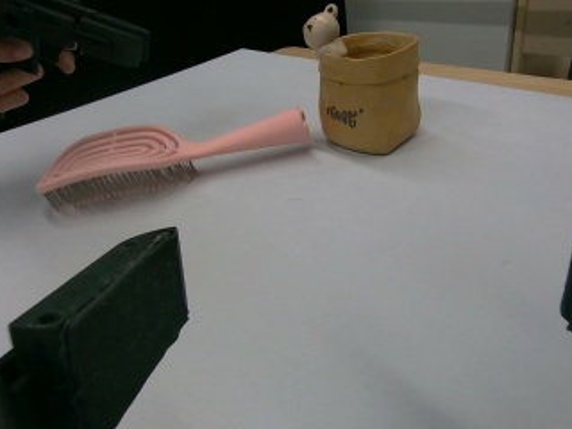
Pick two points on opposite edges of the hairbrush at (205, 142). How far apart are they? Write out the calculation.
True span ≈ 21.0 cm
Endpoints: (35, 185), (304, 118)
Span in the image = √((304 - 35)² + (185 - 118)²) = 277 px
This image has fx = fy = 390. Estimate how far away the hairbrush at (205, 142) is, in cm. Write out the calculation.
Distance from the camera = focal length · true span / span in the image = 390 · 21.0 / 277 = 29.6 cm
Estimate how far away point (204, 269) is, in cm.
23.1
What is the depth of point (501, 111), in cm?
34.3
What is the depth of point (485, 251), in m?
0.209
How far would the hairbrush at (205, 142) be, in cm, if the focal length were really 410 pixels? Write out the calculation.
Distance from the camera = focal length · true span / span in the image = 410 · 21.0 / 277 = 31.1 cm
